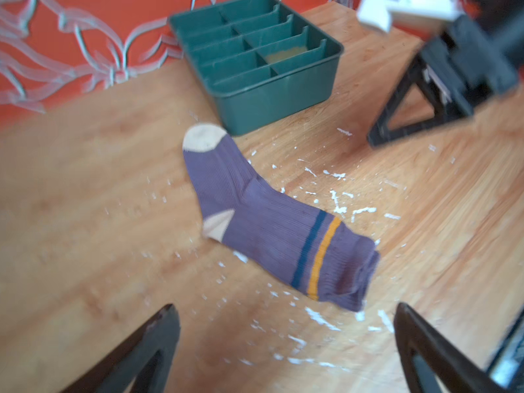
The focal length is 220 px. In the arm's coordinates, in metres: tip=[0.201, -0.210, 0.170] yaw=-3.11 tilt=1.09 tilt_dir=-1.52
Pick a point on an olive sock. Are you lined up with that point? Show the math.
Olive sock: pixel (285, 54)
Going straight down, the gripper lands at: (285, 341)
Offset right in the image ≈ 0.007 m
Offset up in the image ≈ 0.423 m
Image right, in the arm's axes = (cos(yaw), sin(yaw)) = (cos(-3.11), sin(-3.11)) = (-1.000, -0.032)
Image up, in the arm's axes = (-sin(yaw), cos(yaw)) = (0.032, -1.000)
Move = offset right · image right + offset up · image up = 0.007 · (-1.000, -0.032) + 0.423 · (0.032, -1.000) = (0.007, -0.423) m
Target = tip + move = (0.201, -0.210) + (0.007, -0.423) = (0.208, -0.633) m
Distance to move = √(0.007² + (-0.423)²) = 0.423 m
Lined up (within 0.02 m)? 0.423 ≥ 0.02, so no
